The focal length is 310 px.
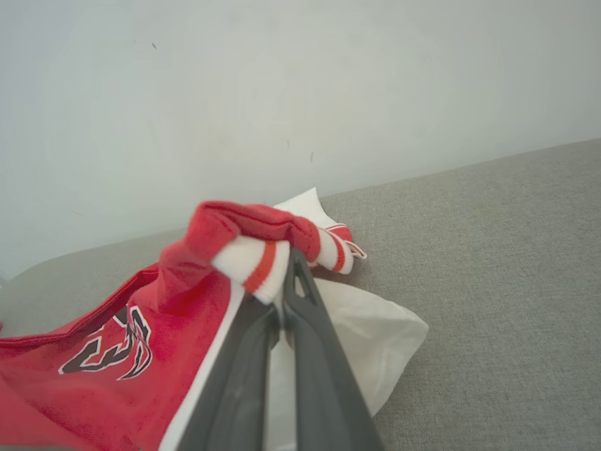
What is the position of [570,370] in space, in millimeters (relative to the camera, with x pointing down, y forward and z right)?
(82, 171, 152)

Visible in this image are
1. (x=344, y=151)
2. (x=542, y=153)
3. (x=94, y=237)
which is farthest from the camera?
(x=94, y=237)

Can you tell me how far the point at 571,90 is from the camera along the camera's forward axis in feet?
1.405

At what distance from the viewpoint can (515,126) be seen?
46.9 centimetres

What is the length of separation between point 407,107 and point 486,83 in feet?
0.360

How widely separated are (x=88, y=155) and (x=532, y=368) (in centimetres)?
72.7

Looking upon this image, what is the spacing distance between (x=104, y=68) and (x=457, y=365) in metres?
0.616

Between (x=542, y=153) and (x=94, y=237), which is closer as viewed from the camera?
(x=542, y=153)

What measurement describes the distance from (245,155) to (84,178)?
0.363 m

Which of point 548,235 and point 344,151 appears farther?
point 344,151

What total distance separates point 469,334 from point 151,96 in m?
0.552

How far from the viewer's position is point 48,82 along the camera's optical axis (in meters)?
0.509

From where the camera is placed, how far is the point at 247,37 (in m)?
0.437

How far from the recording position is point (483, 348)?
0.193 metres

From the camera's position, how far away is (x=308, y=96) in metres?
0.478

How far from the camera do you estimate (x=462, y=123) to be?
0.476 m

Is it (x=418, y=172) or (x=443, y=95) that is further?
(x=418, y=172)

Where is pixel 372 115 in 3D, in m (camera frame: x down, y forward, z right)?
(-0.173, 0.485, 0.113)

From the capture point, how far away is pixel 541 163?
34.1 cm

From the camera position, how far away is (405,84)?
1.481 ft

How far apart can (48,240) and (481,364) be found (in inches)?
37.57

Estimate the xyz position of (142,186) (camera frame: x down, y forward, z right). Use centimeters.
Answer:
(-8.0, 61.9, -32.5)

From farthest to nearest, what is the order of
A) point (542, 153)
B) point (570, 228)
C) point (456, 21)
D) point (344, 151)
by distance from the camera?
1. point (344, 151)
2. point (456, 21)
3. point (542, 153)
4. point (570, 228)
